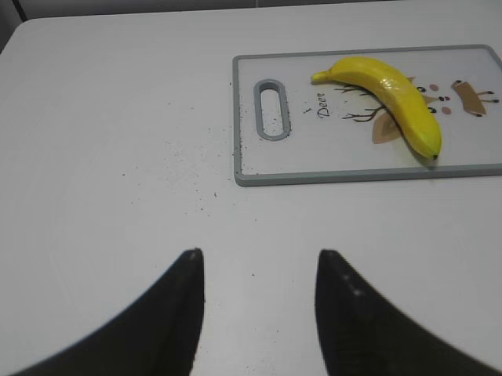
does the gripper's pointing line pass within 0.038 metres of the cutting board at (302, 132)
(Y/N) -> N
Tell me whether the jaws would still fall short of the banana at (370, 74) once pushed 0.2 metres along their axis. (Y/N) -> Y
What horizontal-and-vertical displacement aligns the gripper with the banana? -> right 0.137 metres / up 0.025 metres
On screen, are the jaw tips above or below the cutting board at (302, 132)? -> below
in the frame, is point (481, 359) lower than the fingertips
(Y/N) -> Y
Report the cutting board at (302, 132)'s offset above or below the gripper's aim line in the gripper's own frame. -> down 0.037 metres
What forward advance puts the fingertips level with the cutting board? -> 0.340 metres
